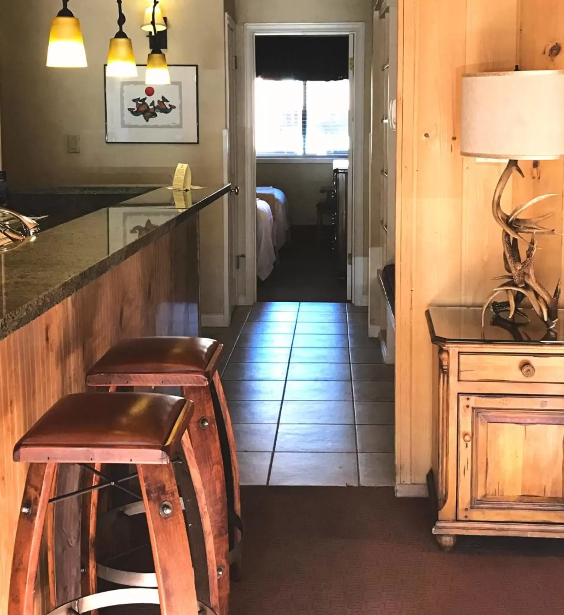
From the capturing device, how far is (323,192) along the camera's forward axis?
10.5 meters

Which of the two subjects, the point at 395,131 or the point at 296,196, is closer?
the point at 395,131

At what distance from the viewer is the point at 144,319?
11.0 ft

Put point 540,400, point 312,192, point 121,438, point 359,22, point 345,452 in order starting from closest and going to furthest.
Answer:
point 121,438, point 540,400, point 345,452, point 359,22, point 312,192

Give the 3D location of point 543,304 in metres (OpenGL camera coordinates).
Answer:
(0.85, 0.01, -2.96)

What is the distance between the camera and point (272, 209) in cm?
873

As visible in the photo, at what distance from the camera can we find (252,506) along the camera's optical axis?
3362mm

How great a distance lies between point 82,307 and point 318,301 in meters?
4.79

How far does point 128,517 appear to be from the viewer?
313 centimetres

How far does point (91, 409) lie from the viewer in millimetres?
1866

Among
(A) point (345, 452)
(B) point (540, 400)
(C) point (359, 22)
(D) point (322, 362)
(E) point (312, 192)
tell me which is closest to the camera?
(B) point (540, 400)

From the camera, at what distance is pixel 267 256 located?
26.0ft

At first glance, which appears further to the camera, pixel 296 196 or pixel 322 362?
pixel 296 196

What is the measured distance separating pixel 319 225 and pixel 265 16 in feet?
12.2

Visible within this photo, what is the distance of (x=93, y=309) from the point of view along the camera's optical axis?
2.69 meters

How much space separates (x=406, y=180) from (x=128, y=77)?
313 centimetres

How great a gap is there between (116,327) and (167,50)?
12.3ft

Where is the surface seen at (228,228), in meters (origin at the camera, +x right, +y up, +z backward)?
(-0.38, 0.57, -6.57)

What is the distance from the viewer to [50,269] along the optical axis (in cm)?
210

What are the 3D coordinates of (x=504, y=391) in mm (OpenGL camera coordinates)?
(700, -263, -2884)

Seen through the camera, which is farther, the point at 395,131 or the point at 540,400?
the point at 395,131

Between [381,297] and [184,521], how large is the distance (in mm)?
4092

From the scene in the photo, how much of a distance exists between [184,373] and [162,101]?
4292 mm
